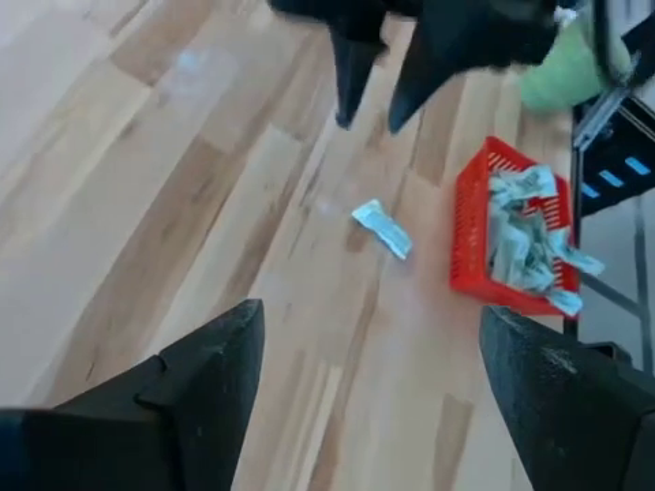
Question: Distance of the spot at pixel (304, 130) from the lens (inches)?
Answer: 15.4 inches, roughly.

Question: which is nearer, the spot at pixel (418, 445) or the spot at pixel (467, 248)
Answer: the spot at pixel (418, 445)

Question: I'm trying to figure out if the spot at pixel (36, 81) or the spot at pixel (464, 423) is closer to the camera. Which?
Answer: The spot at pixel (36, 81) is nearer the lens.

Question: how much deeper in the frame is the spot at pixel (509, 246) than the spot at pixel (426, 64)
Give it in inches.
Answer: by 4.0 inches

